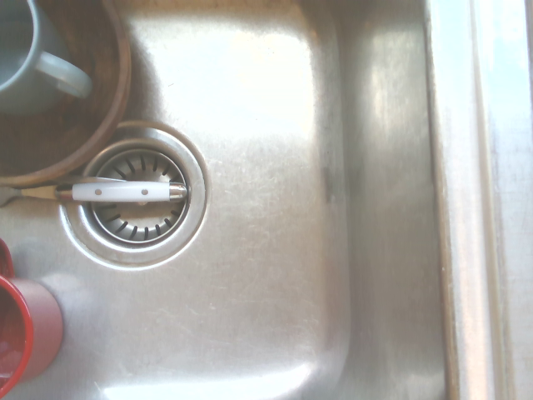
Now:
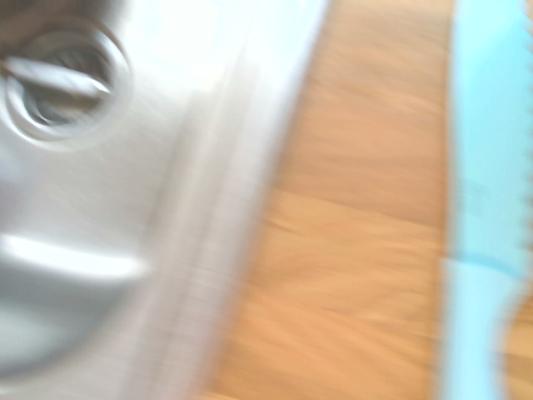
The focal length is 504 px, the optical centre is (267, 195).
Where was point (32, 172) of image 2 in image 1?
[128, 300]
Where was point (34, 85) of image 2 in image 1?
[100, 206]
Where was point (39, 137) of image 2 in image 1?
[124, 261]
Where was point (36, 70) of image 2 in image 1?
[97, 191]
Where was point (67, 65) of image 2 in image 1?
[127, 176]
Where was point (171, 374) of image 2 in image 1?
out of view
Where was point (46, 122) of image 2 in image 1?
[125, 242]
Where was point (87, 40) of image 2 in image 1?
[142, 141]
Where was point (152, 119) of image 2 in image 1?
[238, 203]
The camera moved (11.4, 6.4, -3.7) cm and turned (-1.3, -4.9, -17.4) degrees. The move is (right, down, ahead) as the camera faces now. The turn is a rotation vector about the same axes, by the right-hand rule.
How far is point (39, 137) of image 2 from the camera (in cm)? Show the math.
Match in image 1: (124, 261)
Lens distortion: small
With the camera's turn undone = (124, 261) rotated by (1.3, 4.9, 17.4) degrees = (158, 210)
Disparity in x = 158 − 39 = 119 px
Pixels from centre = 158 − 267 = -109 px
Depth = (focal length × move right − pixels from centre × move ahead) ÷ disparity = (504 × 11.4 − (-109) × (-3.7)) ÷ 119 = (5745.6 − 403.3) ÷ 119 = 5342.3 ÷ 119 = 44.9 cm
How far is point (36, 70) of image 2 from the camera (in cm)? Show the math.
Match in image 1: (97, 191)
Lens distortion: small
With the camera's turn undone = (97, 191) rotated by (1.3, 4.9, 17.4) degrees = (153, 137)
Disparity in x = 153 − 36 = 117 px
Pixels from centre = 153 − 267 = -114 px
Depth = (focal length × move right − pixels from centre × move ahead) ÷ disparity = (504 × 11.4 − (-114) × (-3.7)) ÷ 117 = (5745.6 − 421.8) ÷ 117 = 5323.8 ÷ 117 = 45.5 cm
